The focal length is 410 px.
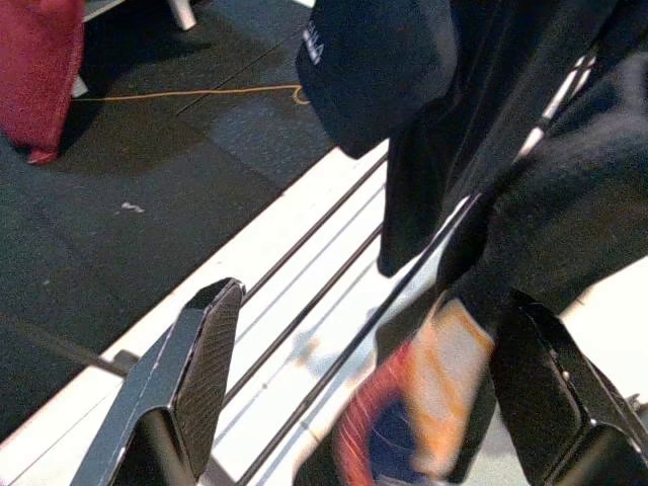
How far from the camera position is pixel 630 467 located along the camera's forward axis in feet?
0.222

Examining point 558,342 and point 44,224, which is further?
point 44,224

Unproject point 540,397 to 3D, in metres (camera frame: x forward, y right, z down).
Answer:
(0.078, 0.041, 0.030)

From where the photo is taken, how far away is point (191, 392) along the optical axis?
0.239 feet

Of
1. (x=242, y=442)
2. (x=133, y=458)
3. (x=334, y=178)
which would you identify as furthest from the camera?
(x=334, y=178)

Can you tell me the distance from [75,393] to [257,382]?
0.380 m

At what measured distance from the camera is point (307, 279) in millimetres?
951

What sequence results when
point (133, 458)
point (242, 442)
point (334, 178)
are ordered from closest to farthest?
point (133, 458) → point (242, 442) → point (334, 178)

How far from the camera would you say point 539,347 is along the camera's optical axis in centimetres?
8.2

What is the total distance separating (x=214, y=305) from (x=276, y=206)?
3.190ft

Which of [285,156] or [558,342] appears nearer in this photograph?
[558,342]

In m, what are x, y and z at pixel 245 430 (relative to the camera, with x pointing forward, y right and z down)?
(0.796, -0.158, 0.369)

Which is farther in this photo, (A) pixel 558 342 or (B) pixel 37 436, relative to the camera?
(B) pixel 37 436

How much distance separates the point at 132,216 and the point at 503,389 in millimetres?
1107

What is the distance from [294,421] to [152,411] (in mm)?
695

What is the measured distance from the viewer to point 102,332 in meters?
0.903

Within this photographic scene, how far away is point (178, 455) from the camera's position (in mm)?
69

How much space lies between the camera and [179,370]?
0.073 meters

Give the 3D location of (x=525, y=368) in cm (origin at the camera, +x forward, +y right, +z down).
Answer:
(8.4, 4.1, 2.6)

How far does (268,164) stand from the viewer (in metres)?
1.100

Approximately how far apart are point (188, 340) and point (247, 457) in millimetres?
803

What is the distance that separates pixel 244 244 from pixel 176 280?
0.178 meters

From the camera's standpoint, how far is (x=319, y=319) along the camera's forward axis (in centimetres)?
90.9
